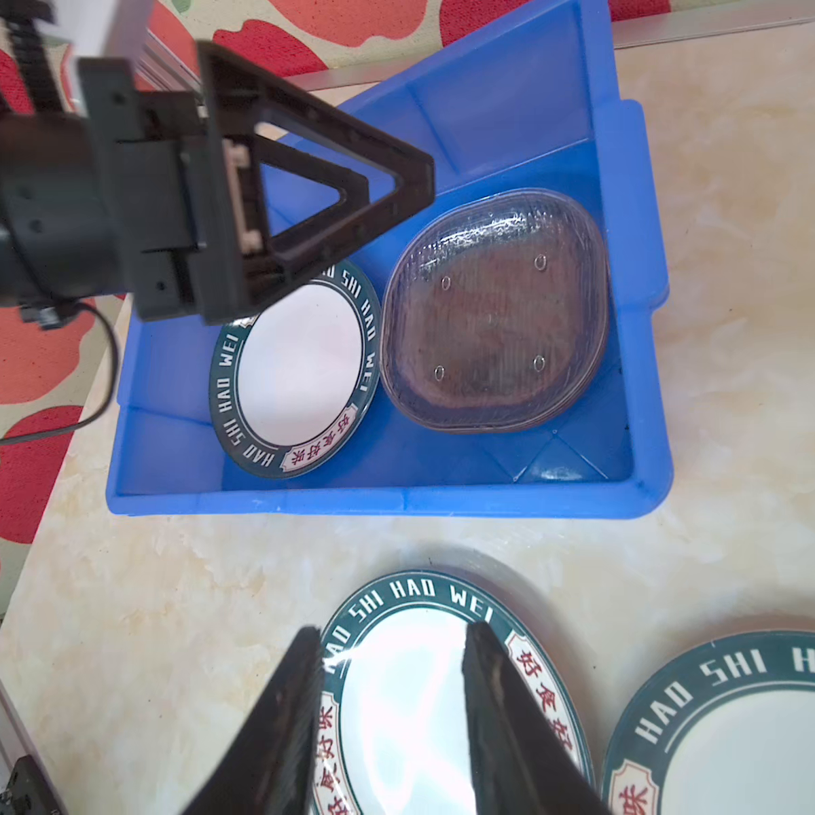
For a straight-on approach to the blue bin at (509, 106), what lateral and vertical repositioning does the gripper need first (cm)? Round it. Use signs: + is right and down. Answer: (8, -11)
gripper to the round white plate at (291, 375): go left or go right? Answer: left
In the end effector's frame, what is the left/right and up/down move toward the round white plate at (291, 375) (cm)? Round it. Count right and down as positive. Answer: (-8, 8)
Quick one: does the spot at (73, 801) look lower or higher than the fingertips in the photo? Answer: lower
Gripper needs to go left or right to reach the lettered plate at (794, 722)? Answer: right
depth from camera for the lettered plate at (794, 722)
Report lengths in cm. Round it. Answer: 20
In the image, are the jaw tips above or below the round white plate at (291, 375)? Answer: below
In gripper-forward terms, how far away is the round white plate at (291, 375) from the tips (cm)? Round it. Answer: 29
